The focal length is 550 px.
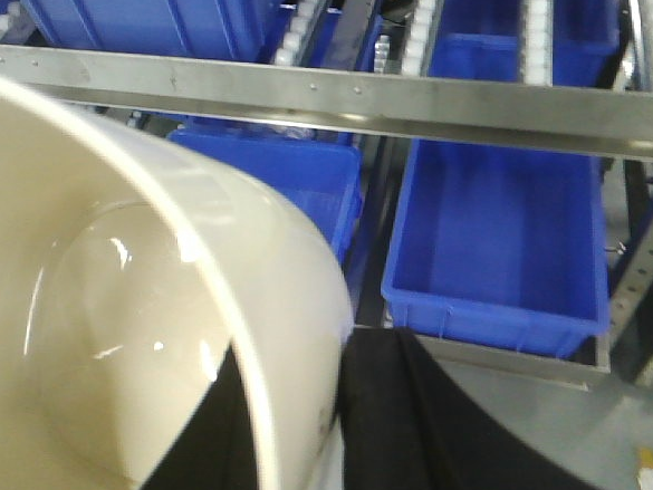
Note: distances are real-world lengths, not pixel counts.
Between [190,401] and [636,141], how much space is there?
0.54 m

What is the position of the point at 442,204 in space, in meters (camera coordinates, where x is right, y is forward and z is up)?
(0.267, 1.270, 0.092)

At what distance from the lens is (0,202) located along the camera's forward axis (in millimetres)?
140

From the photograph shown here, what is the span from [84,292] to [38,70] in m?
0.67

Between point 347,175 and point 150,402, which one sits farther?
point 347,175

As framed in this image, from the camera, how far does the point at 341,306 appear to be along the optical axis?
0.394 feet

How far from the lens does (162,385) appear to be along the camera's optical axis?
0.16 meters

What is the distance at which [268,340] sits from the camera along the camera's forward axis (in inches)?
3.23

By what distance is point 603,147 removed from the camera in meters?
0.58

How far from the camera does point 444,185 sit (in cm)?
127.6

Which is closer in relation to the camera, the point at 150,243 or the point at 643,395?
the point at 150,243

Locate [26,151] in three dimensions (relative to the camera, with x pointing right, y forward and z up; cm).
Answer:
(-6.8, 12.5, 2.1)

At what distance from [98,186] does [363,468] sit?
112mm

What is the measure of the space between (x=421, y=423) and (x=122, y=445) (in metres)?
0.11

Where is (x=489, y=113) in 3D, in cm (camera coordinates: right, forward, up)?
(18.5, 62.6, 15.0)

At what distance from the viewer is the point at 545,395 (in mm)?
1340

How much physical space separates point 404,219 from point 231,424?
106.7 centimetres

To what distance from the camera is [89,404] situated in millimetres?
167

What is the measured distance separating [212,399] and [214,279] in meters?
0.02

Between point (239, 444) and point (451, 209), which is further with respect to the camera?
point (451, 209)

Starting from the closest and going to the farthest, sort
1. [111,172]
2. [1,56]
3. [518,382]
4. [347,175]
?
[111,172]
[1,56]
[347,175]
[518,382]

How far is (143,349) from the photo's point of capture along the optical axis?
0.541 ft

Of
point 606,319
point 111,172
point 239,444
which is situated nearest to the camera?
point 239,444
